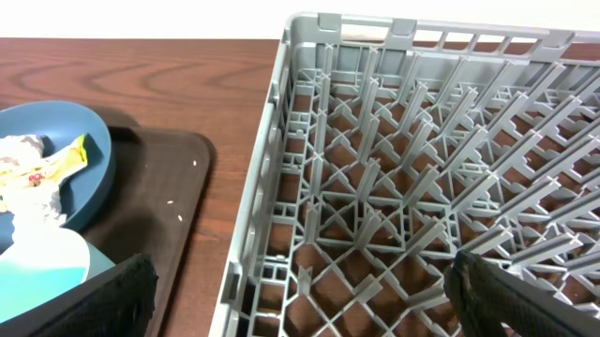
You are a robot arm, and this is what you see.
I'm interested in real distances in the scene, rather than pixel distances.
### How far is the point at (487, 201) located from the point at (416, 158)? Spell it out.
Nine centimetres.

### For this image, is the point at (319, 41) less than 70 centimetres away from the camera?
Yes.

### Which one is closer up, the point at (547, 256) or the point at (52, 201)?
The point at (547, 256).

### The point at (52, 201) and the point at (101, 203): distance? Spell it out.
Five centimetres.

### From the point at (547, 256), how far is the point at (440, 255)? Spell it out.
Nine centimetres.

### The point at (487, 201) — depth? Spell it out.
Thirty-four centimetres.

